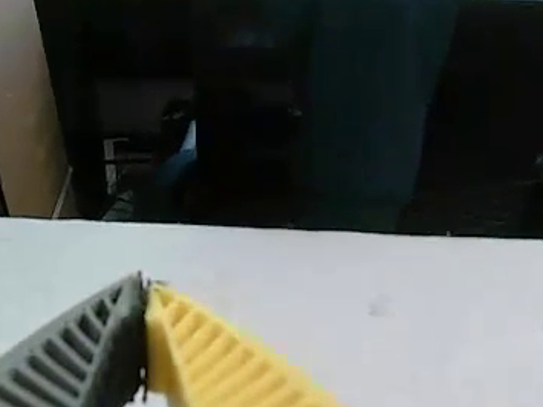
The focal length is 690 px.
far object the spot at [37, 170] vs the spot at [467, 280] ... The spot at [37, 170].
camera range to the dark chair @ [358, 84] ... 0.581 meters.
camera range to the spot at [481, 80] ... 0.681 meters.
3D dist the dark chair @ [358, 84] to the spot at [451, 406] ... 0.267 meters.
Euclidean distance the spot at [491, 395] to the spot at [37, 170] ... 1.195 meters.
